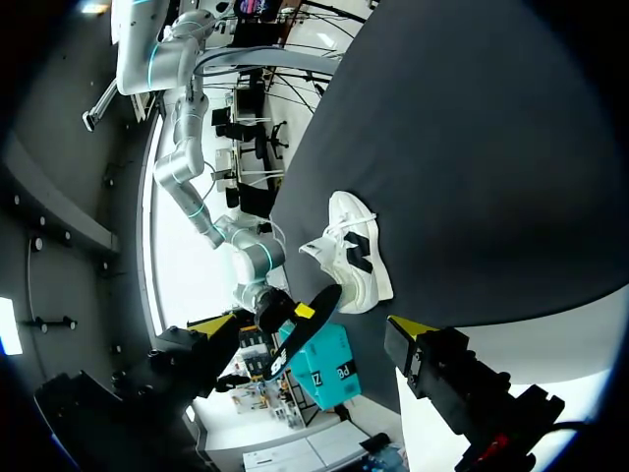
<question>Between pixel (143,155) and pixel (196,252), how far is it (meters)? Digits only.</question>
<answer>2.275</answer>
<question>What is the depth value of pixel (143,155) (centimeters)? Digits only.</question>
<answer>277.1</answer>
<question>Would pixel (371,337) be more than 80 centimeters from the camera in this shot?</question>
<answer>Nope</answer>
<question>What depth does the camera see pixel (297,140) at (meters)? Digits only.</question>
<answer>2.707</answer>
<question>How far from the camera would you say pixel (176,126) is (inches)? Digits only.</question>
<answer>23.1</answer>
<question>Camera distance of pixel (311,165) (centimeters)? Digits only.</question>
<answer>69.5</answer>
